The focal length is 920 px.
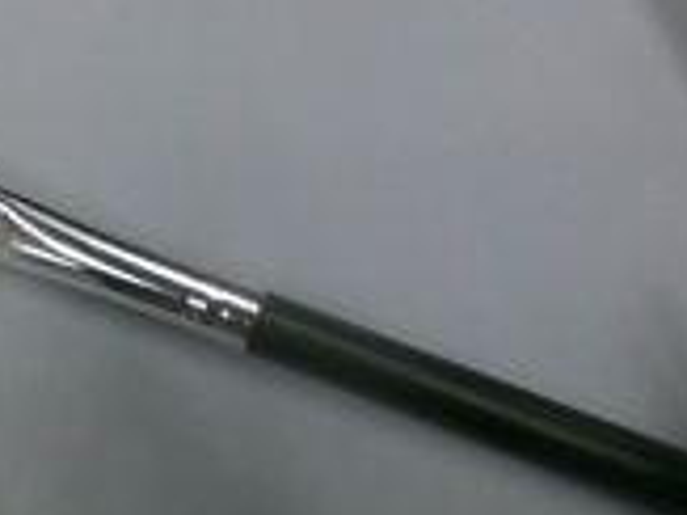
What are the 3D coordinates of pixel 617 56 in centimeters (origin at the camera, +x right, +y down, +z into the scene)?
(3.5, -2.6, 12.2)

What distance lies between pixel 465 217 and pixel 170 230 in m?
0.037

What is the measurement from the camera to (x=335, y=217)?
0.115 meters

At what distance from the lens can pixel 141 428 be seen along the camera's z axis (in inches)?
4.21

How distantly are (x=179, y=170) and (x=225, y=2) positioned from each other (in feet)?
0.080

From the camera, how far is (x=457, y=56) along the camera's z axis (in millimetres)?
121

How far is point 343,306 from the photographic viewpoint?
4.40 inches

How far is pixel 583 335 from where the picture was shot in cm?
11.2

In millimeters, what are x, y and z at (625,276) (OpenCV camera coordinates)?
(34, 2, 114)

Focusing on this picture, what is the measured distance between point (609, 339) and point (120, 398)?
59 millimetres

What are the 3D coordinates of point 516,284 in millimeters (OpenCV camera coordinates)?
(21, 3, 113)

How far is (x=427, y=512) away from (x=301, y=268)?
3.2 cm

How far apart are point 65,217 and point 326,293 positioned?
0.034 meters

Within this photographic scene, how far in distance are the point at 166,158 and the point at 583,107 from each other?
5.3 cm

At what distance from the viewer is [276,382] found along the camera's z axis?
10.9cm

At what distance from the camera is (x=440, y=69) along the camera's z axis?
12.0 centimetres

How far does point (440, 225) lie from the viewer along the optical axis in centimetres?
11.5

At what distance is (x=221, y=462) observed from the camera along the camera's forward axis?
10.6cm
